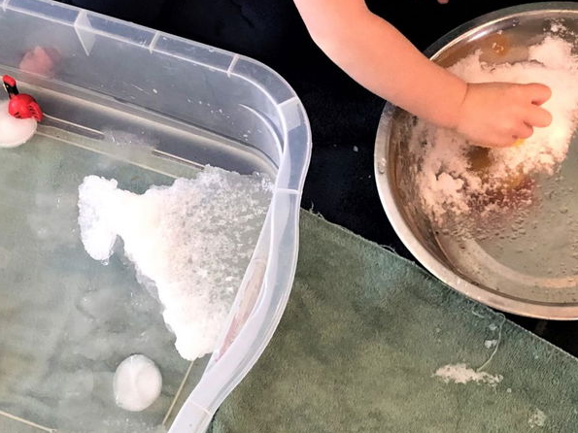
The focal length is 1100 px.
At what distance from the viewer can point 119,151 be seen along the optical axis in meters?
1.13

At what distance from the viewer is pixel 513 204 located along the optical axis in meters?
1.05

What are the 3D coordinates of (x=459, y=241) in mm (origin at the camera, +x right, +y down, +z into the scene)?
(153, 23, 1041)

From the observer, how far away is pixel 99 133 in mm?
1137

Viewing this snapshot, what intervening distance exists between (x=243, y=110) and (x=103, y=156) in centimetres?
17

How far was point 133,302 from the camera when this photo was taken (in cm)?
108

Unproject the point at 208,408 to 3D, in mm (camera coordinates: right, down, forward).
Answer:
(-65, 153, 877)

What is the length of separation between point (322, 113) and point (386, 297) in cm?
21

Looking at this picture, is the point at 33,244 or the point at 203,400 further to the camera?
the point at 33,244

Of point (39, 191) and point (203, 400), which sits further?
point (39, 191)

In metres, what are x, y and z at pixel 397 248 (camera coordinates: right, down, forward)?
(0.10, 0.03, 1.09)

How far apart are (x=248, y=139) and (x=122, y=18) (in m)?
0.18

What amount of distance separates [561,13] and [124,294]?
49 cm

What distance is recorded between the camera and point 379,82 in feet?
3.10

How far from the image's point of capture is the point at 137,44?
102 centimetres

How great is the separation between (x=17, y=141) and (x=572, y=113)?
1.78ft

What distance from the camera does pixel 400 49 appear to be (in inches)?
36.7

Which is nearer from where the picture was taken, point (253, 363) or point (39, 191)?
point (253, 363)

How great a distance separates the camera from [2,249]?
1093 millimetres

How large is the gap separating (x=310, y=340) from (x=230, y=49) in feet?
1.01

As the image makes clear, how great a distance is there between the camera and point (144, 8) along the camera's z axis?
3.58 ft
